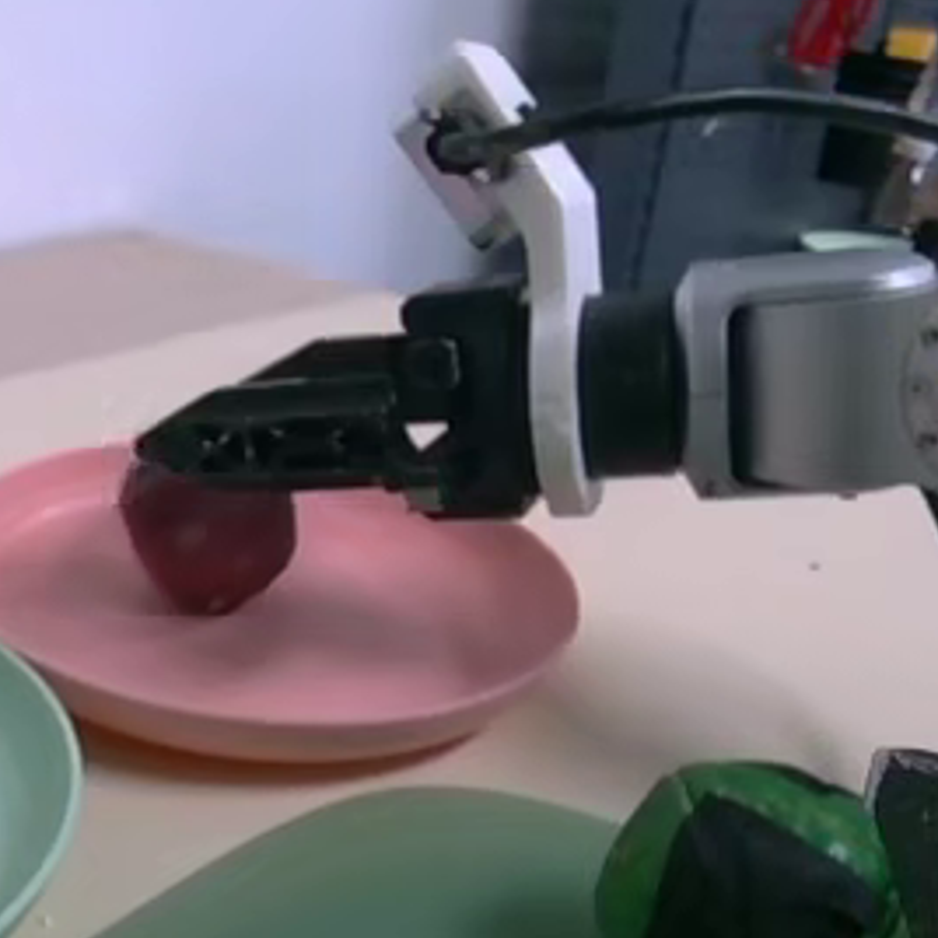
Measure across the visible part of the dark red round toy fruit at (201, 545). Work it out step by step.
Real size ≈ 4.8 cm
Opposite edges: (126, 527), (286, 565)
Apparent size = √((286 - 126)² + (565 - 527)²) = 164 px
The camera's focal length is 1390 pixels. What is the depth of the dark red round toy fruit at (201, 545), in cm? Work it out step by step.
Distance = focal length × real size / apparent size = 1390 × 4.8 / 164 = 40.7 cm
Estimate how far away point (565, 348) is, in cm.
33.3
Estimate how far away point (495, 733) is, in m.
0.382
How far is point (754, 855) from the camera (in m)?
0.255
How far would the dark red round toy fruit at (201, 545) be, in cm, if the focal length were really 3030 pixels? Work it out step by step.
Distance = focal length × real size / apparent size = 3030 × 4.8 / 164 = 88.7 cm
